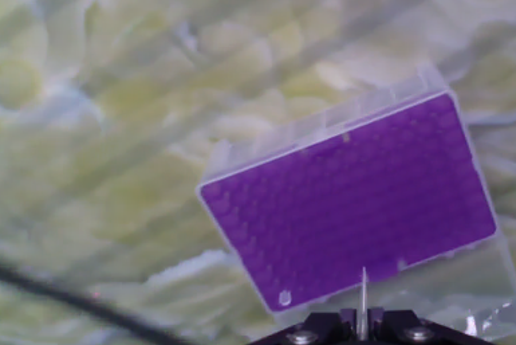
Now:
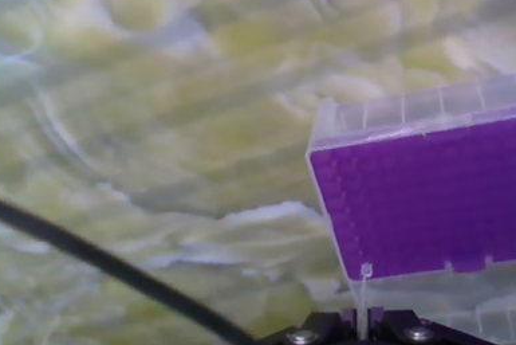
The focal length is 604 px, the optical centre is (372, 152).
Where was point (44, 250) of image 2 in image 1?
out of view
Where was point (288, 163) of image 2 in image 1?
[198, 212]
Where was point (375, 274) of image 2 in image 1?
[295, 301]
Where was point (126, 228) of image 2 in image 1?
[54, 311]
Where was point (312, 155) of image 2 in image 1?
[202, 190]
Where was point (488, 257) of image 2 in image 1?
[400, 262]
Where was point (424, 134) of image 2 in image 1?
[303, 150]
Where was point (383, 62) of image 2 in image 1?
[265, 97]
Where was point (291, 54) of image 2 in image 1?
[176, 105]
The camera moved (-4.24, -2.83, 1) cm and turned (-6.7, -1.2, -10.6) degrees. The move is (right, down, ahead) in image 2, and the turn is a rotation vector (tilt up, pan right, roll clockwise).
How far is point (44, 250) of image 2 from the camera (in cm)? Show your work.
Match in image 1: out of view, so can't triangulate
Estimated depth: about 35.2 cm
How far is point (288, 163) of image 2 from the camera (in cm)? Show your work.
Match in image 1: (198, 212)
Lens distortion: small
With the camera's turn undone = (198, 212) rotated by (6.7, 1.2, 10.6) degrees = (210, 110)
Shift in x = 210 - 288 = -78 px
Pixels from centre = 210 - 372 = -162 px
Depth = (focal length * move right - pixels from centre * move ahead) / shift = (604 * (-4.24) - (-162) * 1) / (-78) = (-2560.96 - (-162)) / (-78) = -2398.96 / (-78) = 30.8 cm
